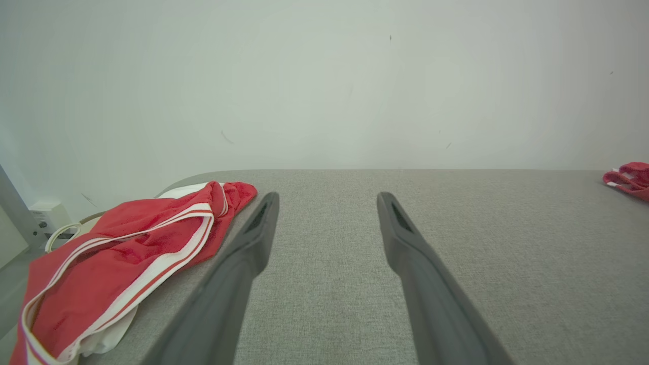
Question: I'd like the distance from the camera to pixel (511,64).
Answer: 53.2 cm

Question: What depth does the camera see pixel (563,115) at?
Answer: 57.5 cm

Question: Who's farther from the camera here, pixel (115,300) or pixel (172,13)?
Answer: pixel (172,13)

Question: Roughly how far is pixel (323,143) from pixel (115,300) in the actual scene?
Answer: 48.5 cm

